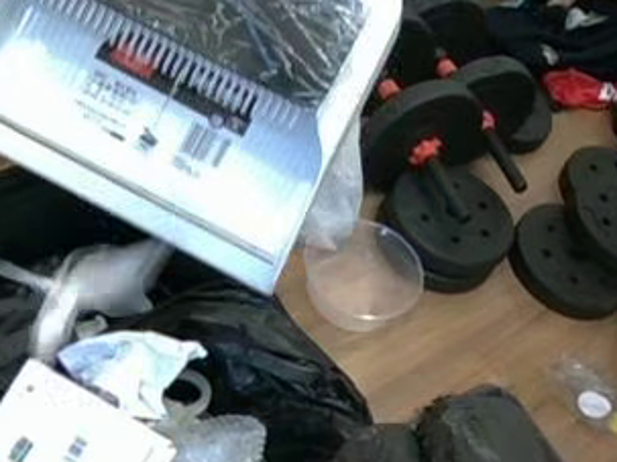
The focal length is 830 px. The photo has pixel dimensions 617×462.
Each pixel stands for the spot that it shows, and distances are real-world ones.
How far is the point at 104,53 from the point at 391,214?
617 millimetres

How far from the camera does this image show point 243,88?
644mm

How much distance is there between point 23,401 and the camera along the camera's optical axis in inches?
28.80

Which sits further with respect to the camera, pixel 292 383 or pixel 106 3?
pixel 292 383

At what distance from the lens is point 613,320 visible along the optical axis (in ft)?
4.180

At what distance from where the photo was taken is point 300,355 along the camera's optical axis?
794 millimetres

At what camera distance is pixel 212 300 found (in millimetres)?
786

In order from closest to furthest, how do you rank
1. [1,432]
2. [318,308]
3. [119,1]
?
[119,1] < [1,432] < [318,308]

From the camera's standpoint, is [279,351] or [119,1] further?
[279,351]

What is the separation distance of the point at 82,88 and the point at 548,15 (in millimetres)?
1217

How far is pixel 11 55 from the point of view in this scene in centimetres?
66.7

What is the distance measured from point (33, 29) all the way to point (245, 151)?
0.185m

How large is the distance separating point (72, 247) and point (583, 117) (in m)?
1.096

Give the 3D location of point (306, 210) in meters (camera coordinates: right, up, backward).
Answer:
(0.000, 0.015, -0.652)

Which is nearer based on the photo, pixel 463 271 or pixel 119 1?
pixel 119 1

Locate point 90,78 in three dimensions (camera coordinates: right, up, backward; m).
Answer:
(-0.165, 0.115, -0.664)

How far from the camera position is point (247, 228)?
25.93 inches

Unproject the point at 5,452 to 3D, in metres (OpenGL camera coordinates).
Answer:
(-0.263, -0.195, -0.728)

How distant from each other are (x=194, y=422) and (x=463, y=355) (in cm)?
46.9

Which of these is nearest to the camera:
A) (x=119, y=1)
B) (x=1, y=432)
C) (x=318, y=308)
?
(x=119, y=1)

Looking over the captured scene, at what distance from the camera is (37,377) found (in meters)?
0.733

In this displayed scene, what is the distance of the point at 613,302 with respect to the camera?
49.23 inches

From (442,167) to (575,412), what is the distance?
15.96 inches
